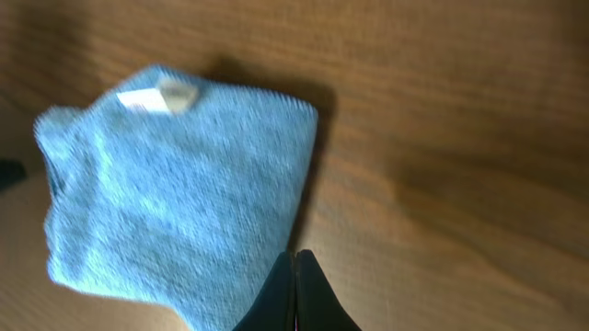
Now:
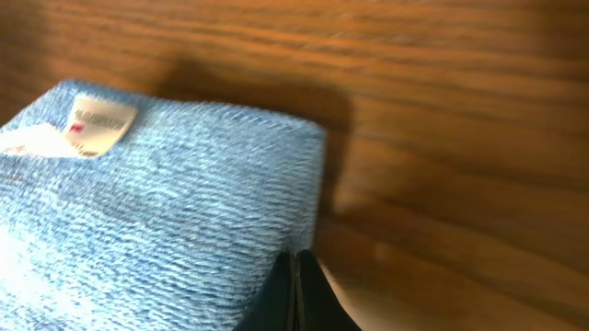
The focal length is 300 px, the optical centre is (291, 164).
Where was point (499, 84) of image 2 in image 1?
[427, 94]
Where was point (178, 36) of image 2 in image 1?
[220, 40]
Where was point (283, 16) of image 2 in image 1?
[297, 35]
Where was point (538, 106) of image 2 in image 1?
[447, 109]
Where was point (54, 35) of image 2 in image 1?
[123, 29]
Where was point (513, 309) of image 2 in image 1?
[421, 231]
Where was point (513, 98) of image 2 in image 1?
[434, 104]
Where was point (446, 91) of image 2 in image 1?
[396, 96]
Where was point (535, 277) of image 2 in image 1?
[435, 212]
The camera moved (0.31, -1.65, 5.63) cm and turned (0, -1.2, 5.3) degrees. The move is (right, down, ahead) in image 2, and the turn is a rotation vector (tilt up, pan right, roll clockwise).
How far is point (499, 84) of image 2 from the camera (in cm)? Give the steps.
Same point in image 1: (427, 94)
Lens distortion: small
With the camera's turn undone = (427, 94) rotated by (0, 1.2, -5.3) degrees = (427, 81)
Disparity in x = 427 - 499 = -72 px
Pixels from centre = 427 - 291 = 136 px
Depth = (focal length × move right - pixels from centre × move ahead) / disparity = (300 × 0.31 - 136 × 5.63) / (-72) = (93 - 765.68) / (-72) = -672.68 / (-72) = 9.3 cm
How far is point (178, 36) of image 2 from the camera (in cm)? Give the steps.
Same point in image 1: (220, 40)
Lens distortion: small
With the camera's turn undone = (220, 40) rotated by (0, 1.2, -5.3) degrees = (216, 47)
Disparity in x = 216 - 178 = 38 px
Pixels from centre = 216 - 291 = -75 px
Depth = (focal length × move right - pixels from centre × move ahead) / disparity = (300 × 0.31 - (-75) × 5.63) / 38 = (93 - (-422.25)) / 38 = 515.25 / 38 = 13.6 cm
